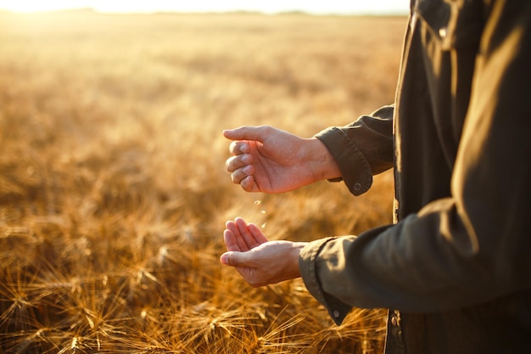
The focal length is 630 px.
The estimated depth of the shirt cuff at pixel x=315, y=283 from the camera is 0.916 metres.
